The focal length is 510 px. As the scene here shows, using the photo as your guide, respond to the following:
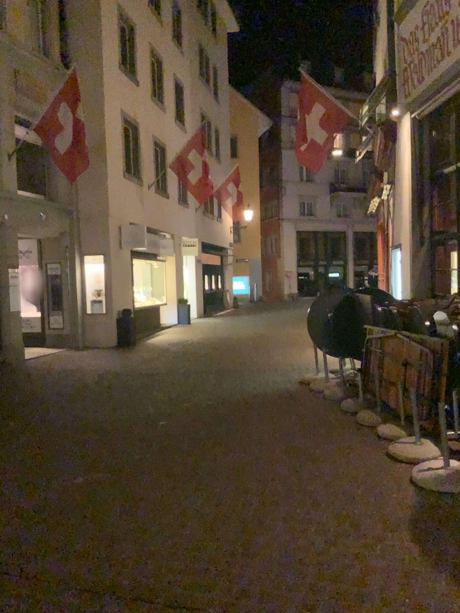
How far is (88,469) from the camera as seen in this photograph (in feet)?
14.3

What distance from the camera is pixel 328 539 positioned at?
290cm

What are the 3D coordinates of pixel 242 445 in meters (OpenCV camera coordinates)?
(0.12, 1.32, 4.64)

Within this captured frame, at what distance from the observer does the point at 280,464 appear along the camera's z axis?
161 inches

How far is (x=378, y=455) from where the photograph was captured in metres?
4.09

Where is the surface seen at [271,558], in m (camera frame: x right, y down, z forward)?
(0.23, 1.40, 2.77)

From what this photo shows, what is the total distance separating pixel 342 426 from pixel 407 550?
220cm

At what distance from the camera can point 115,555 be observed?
2959 millimetres

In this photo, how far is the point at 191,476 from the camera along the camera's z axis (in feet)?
13.2

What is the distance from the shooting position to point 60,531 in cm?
332

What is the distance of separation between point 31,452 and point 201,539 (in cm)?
257

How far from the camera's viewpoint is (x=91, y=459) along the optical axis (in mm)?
4586

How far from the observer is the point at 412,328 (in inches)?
186

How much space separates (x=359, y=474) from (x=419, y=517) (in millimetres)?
731

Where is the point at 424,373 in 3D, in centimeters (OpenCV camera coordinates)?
(168, 64, 441)
